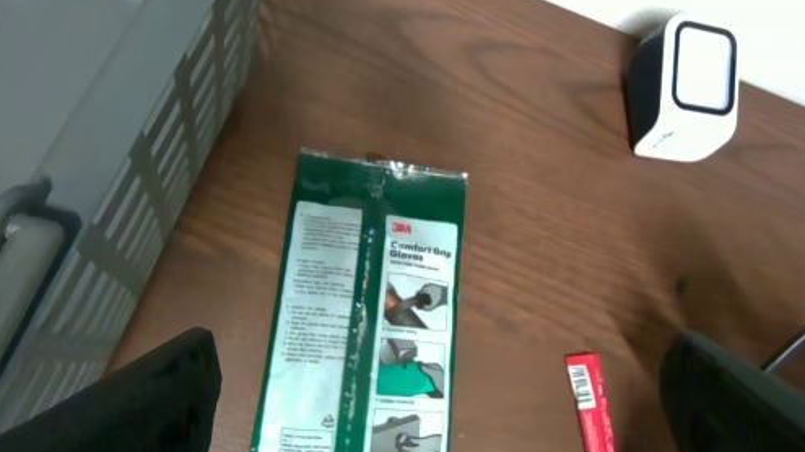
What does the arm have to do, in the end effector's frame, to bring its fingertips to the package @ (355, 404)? left: 5.9 cm, down: 24.3 cm, forward: 19.4 cm
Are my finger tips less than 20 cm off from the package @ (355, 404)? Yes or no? no
